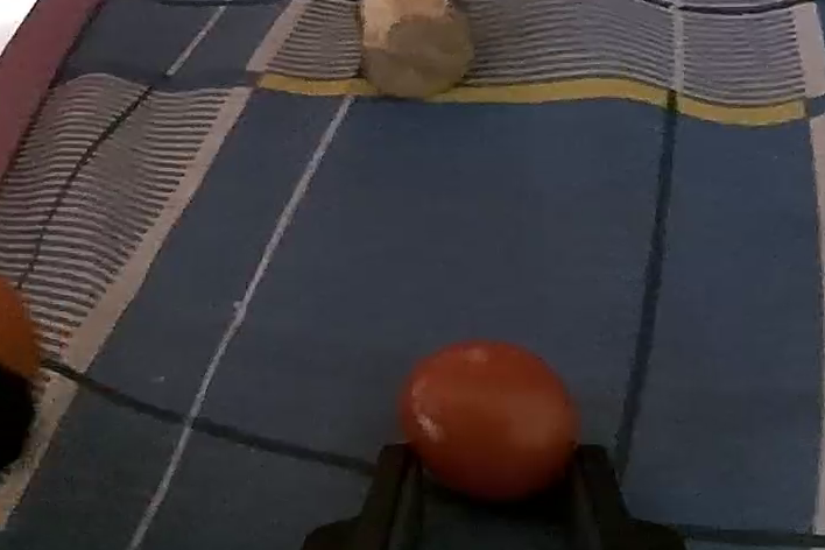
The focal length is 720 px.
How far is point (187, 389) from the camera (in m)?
0.15
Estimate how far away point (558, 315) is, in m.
0.15
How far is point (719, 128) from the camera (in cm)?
17.4
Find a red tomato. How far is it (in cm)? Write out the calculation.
Location: (491, 421)
Endpoints: (452, 345), (527, 495)
Span in the image = √((527 − 452)² + (495 − 345)²) = 168 px
Real span ≈ 2.8 cm
Distance = focal length × real span / span in the image = 720 × 2.8 / 168 = 12.0 cm
